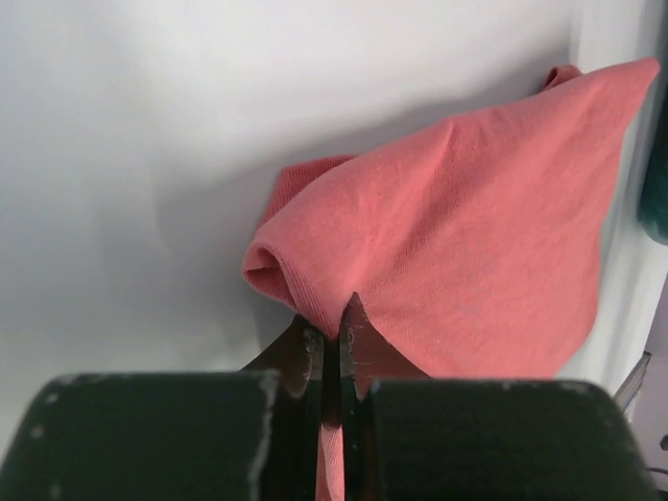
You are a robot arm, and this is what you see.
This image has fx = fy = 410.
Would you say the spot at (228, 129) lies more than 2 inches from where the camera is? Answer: Yes
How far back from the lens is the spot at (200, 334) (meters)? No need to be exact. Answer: 0.13 meters
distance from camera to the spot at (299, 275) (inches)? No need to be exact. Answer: 4 inches
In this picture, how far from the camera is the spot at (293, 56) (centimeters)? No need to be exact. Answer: 13 centimeters
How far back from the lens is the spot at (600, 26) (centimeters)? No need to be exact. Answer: 25 centimeters
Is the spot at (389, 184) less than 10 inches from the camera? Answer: Yes
